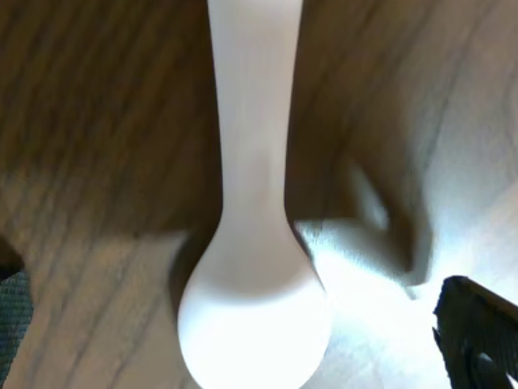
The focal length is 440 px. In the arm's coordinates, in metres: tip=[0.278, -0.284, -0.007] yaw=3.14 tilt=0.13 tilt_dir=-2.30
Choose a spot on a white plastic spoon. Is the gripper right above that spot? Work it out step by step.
White plastic spoon: pixel (255, 315)
Where the gripper would land: (228, 305)
Gap right in the image ≈ 0.005 m
Gap up in the image ≈ 0.001 m
Image right, in the arm's axes = (cos(yaw), sin(yaw)) = (cos(3.14), sin(3.14)) = (-1.000, 0.002)
Image up, in the arm's axes = (-sin(yaw), cos(yaw)) = (-0.002, -1.000)
Move = gap right · image right + gap up · image up = 0.005 · (-1.000, 0.002) + 0.001 · (-0.002, -1.000) = (-0.005, -0.001) m
Goal = tip + move = (0.278, -0.284) + (-0.005, -0.001) = (0.273, -0.285) m
Length of the move = √((-0.005)² + (-0.001)²) = 0.005 m
Lined up (within 0.02 m)? 0.005 < 0.02, so yes
